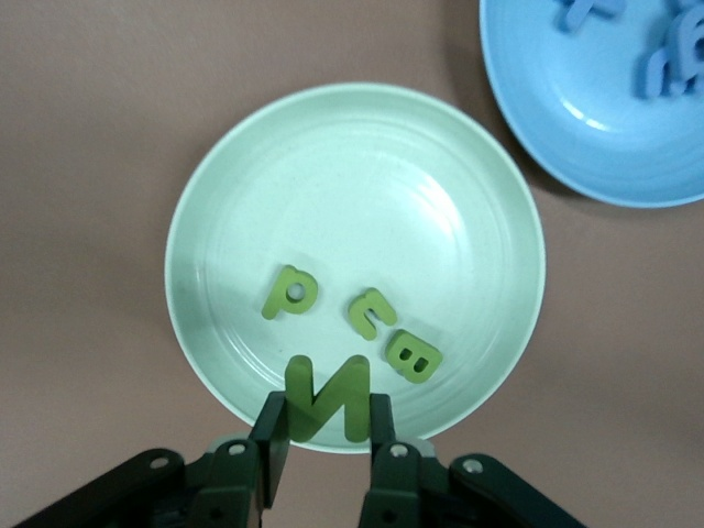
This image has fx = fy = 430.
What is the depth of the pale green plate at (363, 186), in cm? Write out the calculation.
Actual size ≈ 19.6 cm
Edges: (168, 241), (544, 273)
Size in pixels = √((544 - 168)² + (273 - 241)²) = 377 px
Depth = focal length · actual size / size in pixels = 430 · 19.6 / 377 = 22.4 cm
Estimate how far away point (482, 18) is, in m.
0.20
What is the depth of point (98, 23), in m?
0.21
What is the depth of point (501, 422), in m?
0.28
